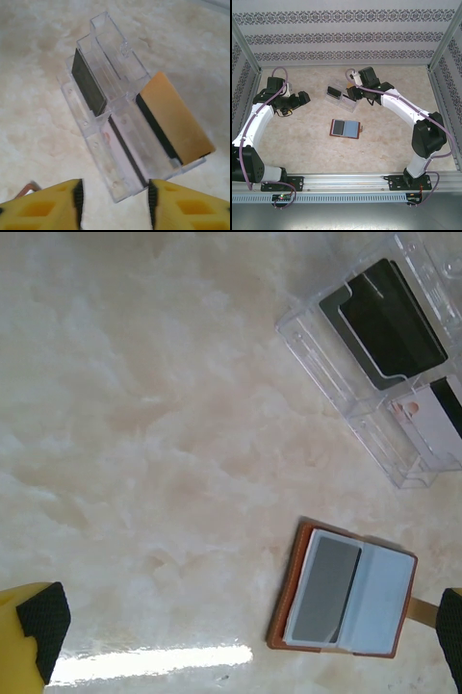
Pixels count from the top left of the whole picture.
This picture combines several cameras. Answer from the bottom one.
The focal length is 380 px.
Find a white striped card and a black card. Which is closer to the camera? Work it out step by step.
White striped card: pixel (443, 420), depth ≈ 31.3 cm
Black card: pixel (386, 323), depth ≈ 27.1 cm
Compare the depths: 27.1 < 31.3
Closer: black card
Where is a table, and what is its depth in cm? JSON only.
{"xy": [140, 424], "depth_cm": 24.4}
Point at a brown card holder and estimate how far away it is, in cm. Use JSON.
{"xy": [343, 588], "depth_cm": 32.6}
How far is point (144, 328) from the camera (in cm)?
24.2
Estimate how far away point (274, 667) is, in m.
0.307
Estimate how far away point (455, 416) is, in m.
0.308
